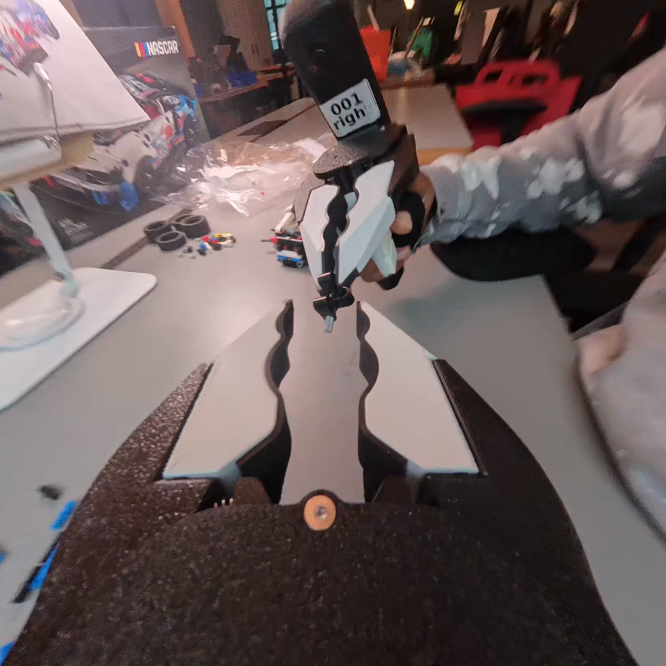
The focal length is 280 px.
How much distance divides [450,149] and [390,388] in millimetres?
686

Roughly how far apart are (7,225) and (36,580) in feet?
1.775

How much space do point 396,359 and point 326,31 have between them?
0.676 feet

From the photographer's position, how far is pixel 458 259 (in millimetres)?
330

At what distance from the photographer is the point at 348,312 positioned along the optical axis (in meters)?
0.307

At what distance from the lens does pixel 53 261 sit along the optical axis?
0.357 m

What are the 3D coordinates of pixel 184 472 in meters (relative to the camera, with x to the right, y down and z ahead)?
(-0.033, 0.031, 0.062)

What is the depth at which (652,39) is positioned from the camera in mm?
2165

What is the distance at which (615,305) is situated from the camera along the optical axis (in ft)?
1.184

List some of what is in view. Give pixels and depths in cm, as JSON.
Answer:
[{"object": "short grey pin", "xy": [328, 324], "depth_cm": 15.2}, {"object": "toy car", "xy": [288, 248], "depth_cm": 37.6}]

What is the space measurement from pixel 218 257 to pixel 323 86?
0.283 m

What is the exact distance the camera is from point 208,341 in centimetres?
29.2

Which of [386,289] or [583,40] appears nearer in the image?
[386,289]

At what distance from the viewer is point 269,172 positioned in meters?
0.577

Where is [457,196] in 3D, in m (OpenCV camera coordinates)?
(0.122, -0.134, 0.275)

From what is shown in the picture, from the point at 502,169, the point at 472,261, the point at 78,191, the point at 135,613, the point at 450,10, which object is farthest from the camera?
the point at 450,10

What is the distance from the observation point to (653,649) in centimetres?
12.7

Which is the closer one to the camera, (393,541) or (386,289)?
(393,541)
